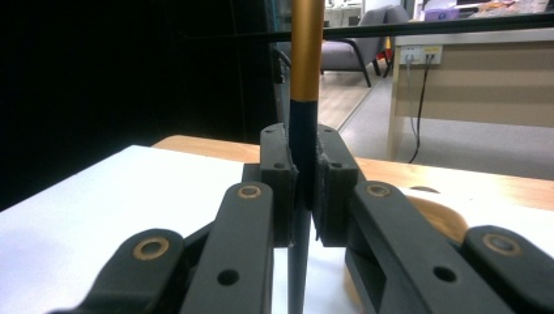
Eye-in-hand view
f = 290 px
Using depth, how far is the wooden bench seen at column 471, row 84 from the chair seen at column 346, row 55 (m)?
2.06
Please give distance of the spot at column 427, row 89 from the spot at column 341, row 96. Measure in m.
1.71
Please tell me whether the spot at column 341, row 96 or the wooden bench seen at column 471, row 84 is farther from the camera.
spot at column 341, row 96
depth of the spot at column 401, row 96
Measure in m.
1.42
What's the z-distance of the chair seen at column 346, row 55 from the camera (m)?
3.16
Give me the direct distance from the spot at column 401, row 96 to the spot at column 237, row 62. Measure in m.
0.83
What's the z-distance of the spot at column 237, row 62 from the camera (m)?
1.34
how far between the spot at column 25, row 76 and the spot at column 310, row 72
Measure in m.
1.26
